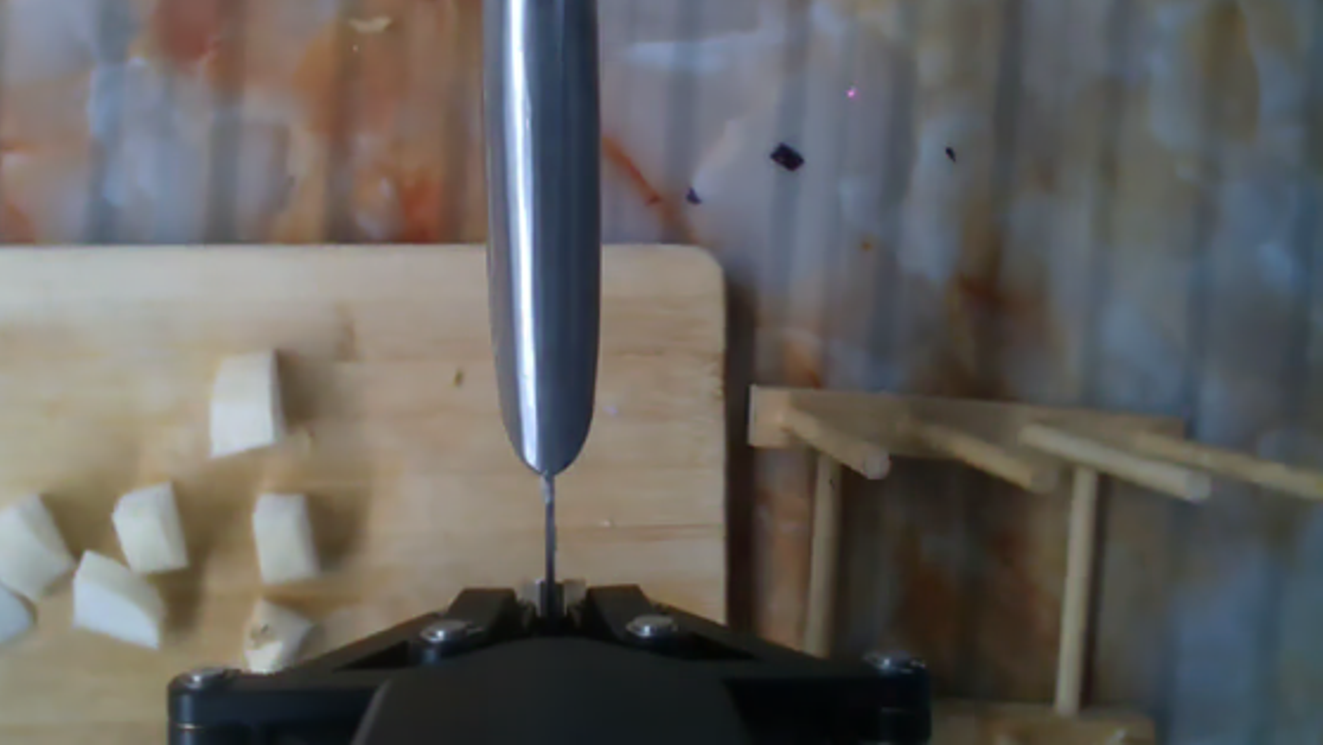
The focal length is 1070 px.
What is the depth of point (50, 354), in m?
0.355
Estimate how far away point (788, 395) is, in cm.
38.6
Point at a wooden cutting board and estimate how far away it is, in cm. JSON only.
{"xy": [13, 364], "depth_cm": 35.5}
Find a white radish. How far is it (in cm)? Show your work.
Position in the image: (20, 542)
Opposite edges: (0, 510), (46, 590)
Span in the image = sqrt((46 - 0)^2 + (590 - 510)^2) = 92 px
Physical span: about 3.0 cm
Depth = focal length * physical span / span in the image = 1070 * 3.0 / 92 = 34.9 cm
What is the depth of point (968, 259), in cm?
39.5
